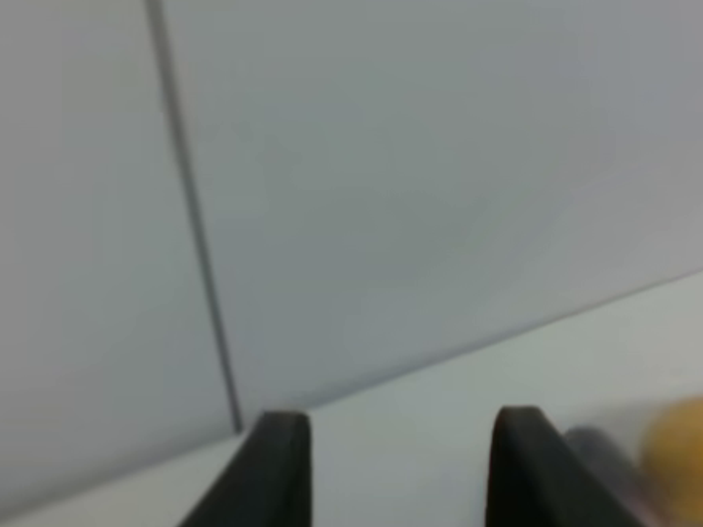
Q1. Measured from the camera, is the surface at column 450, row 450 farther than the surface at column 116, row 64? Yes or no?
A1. yes

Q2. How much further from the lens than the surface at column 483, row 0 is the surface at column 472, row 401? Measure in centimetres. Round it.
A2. 11 cm

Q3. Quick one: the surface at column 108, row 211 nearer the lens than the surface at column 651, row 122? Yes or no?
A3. yes

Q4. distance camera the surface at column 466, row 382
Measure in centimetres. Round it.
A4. 56 cm

